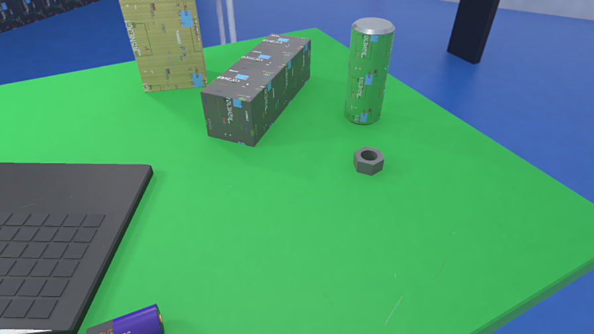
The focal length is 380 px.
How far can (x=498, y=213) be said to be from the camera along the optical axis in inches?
15.90

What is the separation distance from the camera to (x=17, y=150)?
0.488 meters

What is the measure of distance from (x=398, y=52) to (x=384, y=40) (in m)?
1.965

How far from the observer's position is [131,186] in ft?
1.369

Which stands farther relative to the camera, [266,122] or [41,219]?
[266,122]

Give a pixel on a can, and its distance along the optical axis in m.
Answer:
(368, 69), 0.478 m

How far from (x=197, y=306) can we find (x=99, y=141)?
0.297 metres

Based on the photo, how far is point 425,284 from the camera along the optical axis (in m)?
0.336

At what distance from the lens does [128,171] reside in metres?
0.437

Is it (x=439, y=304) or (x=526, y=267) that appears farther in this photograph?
(x=526, y=267)

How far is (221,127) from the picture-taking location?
19.40 inches

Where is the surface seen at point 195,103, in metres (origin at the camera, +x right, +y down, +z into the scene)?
(-0.156, -0.098, 0.582)

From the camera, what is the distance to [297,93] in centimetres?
60.5

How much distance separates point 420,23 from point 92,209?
2726 mm

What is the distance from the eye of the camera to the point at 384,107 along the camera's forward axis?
57.4 centimetres

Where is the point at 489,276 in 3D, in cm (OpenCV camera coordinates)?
(17.4, 9.9, 34.3)

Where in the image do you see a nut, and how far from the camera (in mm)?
(368, 165), 442 mm

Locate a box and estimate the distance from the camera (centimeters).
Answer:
[256, 89], 47.2 centimeters

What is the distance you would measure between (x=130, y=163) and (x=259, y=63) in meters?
0.218

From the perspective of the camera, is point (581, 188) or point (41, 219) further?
point (581, 188)
